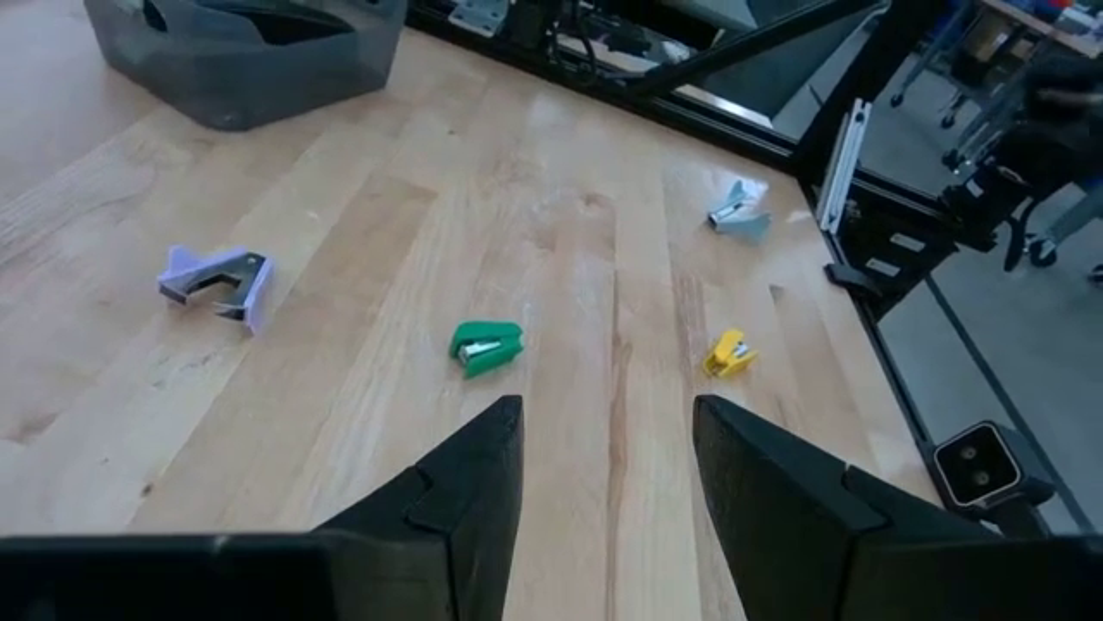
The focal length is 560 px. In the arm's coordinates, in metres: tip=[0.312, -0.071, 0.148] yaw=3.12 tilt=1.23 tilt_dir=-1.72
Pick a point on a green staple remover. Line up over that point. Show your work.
Green staple remover: at (486, 347)
Spot straight below the gripper: below the image
Gap right in the image: about -0.002 m
Gap up in the image: about 0.145 m
Image right, in the arm's axes = (cos(yaw), sin(yaw)) = (cos(3.12), sin(3.12)) = (-1.000, 0.022)
Image up, in the arm's axes = (-sin(yaw), cos(yaw)) = (-0.022, -1.000)
Move = gap right * image right + gap up * image up = -0.002 * (-1.000, 0.022) + 0.145 * (-0.022, -1.000) = (-0.001, -0.145) m
Goal = tip + move = (0.312, -0.071) + (-0.001, -0.145) = (0.311, -0.216) m
Distance to move = sqrt((-0.001)^2 + (-0.145)^2) = 0.145 m
Already lined up (within 0.02 m)? 0.145 >= 0.02, so no
